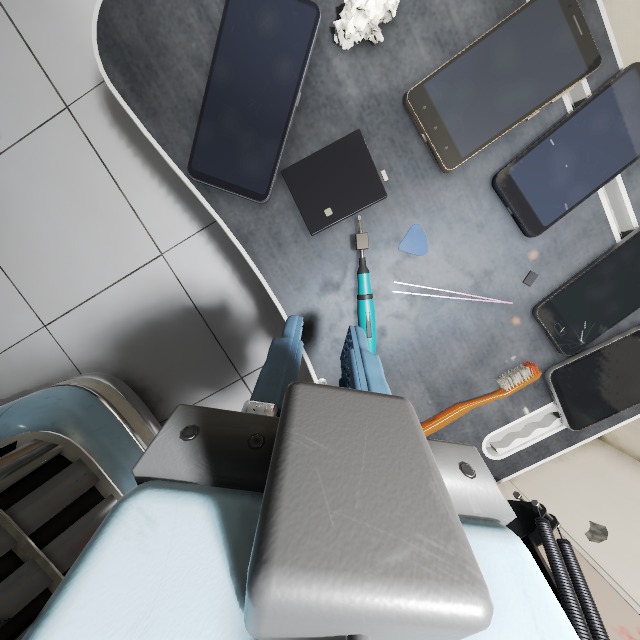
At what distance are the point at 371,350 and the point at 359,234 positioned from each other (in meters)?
0.109

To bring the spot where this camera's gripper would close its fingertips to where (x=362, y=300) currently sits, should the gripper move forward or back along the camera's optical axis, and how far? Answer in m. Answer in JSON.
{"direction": "forward", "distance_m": 0.056}

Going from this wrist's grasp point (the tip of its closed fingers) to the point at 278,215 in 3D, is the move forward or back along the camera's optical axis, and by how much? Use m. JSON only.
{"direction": "forward", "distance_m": 0.058}

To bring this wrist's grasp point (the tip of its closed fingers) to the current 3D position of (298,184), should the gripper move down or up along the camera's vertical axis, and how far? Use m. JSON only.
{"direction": "up", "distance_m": 0.136}

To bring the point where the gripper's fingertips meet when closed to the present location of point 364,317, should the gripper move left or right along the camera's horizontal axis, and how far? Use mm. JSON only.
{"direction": "right", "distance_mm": 40}

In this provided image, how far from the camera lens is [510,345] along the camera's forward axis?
0.235 meters

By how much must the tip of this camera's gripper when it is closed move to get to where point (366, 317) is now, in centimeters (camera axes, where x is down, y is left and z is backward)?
(-1.5, -4.2, -5.7)

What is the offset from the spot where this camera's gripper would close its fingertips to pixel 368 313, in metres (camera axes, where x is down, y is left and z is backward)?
(-0.018, -0.044, -0.056)

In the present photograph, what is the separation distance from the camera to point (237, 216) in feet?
0.707

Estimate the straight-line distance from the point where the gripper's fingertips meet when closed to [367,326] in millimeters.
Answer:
72

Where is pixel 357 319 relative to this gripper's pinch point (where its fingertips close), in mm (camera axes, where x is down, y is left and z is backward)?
(-13, -36, -73)

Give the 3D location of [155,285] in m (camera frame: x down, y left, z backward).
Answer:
(-0.071, 0.337, -0.466)

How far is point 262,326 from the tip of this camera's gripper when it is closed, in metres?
0.344

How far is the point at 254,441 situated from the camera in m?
0.062

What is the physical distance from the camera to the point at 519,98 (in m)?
0.193

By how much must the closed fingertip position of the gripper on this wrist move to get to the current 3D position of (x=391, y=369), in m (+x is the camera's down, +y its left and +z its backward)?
(0.040, -0.073, -0.081)

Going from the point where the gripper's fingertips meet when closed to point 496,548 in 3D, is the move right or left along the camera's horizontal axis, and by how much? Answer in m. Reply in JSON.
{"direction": "right", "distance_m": 0.037}

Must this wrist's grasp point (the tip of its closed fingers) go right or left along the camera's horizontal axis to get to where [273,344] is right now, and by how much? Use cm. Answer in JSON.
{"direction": "left", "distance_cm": 2.6}
